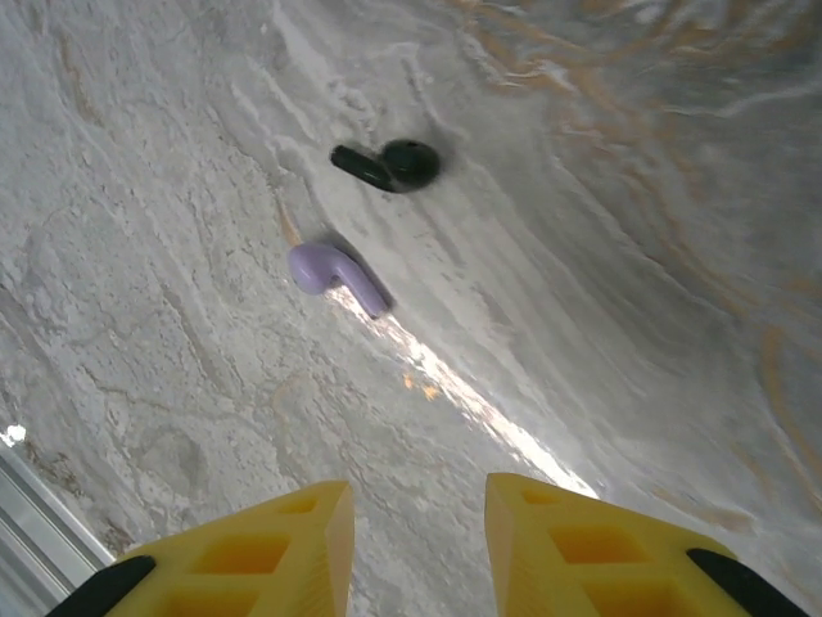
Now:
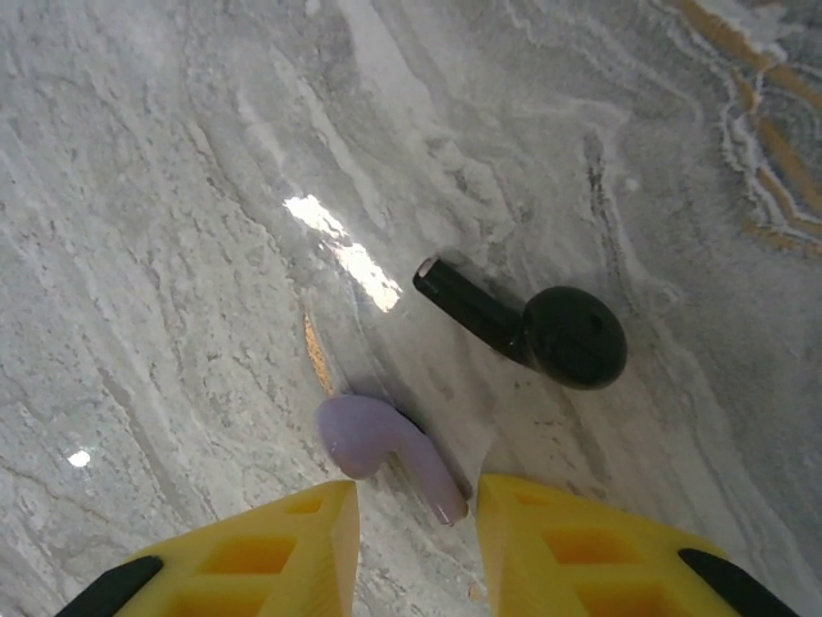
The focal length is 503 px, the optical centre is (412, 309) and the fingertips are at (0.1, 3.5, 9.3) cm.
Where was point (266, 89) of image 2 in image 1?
[245, 78]
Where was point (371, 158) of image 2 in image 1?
[302, 101]
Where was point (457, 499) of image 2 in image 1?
[381, 304]
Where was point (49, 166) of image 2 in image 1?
[131, 154]
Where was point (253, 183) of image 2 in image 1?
[244, 132]
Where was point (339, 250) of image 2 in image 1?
[293, 159]
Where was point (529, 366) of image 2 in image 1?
[398, 191]
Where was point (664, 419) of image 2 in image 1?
[481, 213]
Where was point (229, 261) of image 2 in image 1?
[234, 184]
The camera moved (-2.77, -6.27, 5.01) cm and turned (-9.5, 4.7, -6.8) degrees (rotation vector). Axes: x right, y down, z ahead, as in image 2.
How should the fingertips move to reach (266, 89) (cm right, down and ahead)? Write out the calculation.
Same point in image 1: (245, 78)
Lens distortion: small
Corrected for the turn = (245, 78) rotated by (9.5, -4.7, 6.8) degrees = (216, -66)
Disparity in y = -66 − 89 = -155 px
Pixels from centre = -66 − 309 = -375 px
Depth = (focal length × move down − pixels from centre × move ahead) / disparity = (503 × (-6.27) − (-375) × 5.01) / (-155) = (-3153.81 − (-1878.75)) / (-155) = -1275.06 / (-155) = 8.2 cm
Right of the camera = (x − centre x) × depth / focal length = (266 − 412) × 8.2 / 503 = -2.4 cm
Down from the camera = (y − centre y) × depth / focal length = (89 − 309) × 8.2 / 503 = -3.6 cm
From the fingertips = (right, down, depth) − fingertips = (-2.4, -3.6, 8.2) − (0.1, 3.5, 9.3) = (-2.5, -7.1, -1.1) cm
Would closing now pinch that exact spot? no
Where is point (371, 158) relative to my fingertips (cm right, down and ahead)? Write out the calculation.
Same point in image 1: (302, 101)
Lens distortion: small
Corrected for the turn = (302, 101) rotated by (9.5, -4.7, 6.8) degrees = (279, -27)
Disparity in y = -27 − 158 = -185 px
Pixels from centre = -27 − 309 = -336 px
Depth = (focal length × move down − pixels from centre × move ahead) / disparity = (503 × (-6.27) − (-336) × 5.01) / (-185) = (-3153.81 − (-1683.36)) / (-185) = -1470.45 / (-185) = 7.9 cm
Right of the camera = (x − centre x) × depth / focal length = (371 − 412) × 7.9 / 503 = -0.6 cm
Down from the camera = (y − centre y) × depth / focal length = (158 − 309) × 7.9 / 503 = -2.4 cm
From the fingertips = (right, down, depth) − fingertips = (-0.6, -2.4, 7.9) − (0.1, 3.5, 9.3) = (-0.7, -5.9, -1.4) cm
Would closing now pinch that exact spot? no
